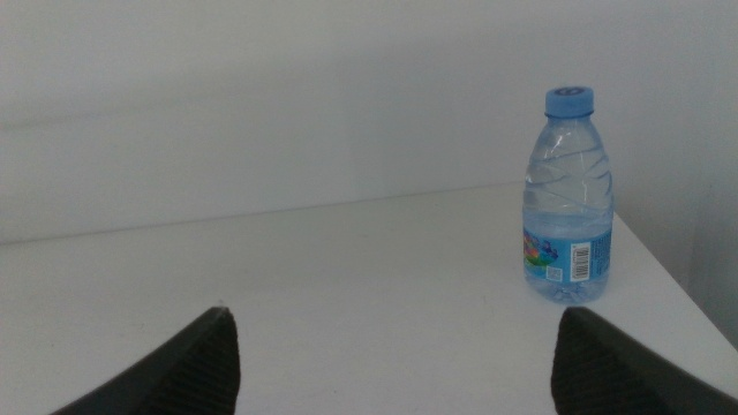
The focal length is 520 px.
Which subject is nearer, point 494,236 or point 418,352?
point 418,352

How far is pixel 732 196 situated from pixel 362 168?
41.1cm

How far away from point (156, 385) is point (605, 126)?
62.4cm

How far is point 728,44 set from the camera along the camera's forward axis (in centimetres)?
55.0

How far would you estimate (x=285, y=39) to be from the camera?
58.0 cm

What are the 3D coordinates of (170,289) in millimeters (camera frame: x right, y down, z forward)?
(-196, 82, 515)

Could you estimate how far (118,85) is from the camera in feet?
2.00

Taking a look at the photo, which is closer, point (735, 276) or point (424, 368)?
point (424, 368)

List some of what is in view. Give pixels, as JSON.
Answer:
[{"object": "water bottle", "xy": [569, 195]}]

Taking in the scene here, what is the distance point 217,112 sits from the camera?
24.38 inches

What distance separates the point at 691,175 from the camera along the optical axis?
62.9 centimetres

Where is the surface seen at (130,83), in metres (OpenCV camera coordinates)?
(-0.276, -0.143, 0.608)

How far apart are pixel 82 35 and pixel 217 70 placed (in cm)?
15.2

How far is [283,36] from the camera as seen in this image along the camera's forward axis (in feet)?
1.90

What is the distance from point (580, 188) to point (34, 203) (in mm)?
660

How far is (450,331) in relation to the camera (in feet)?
1.33

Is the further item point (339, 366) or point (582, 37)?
point (582, 37)

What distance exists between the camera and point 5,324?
49.0cm
